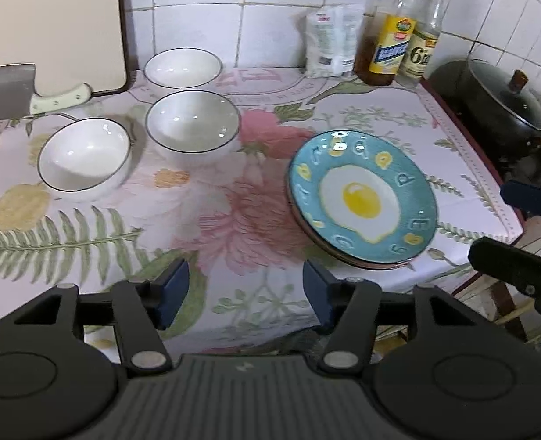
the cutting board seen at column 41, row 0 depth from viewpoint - 12.1 in
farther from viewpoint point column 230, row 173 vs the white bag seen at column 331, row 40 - The white bag seen at column 331, row 40
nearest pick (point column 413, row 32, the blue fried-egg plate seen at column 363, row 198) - The blue fried-egg plate seen at column 363, row 198
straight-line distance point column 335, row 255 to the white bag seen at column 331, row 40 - 15.9 in
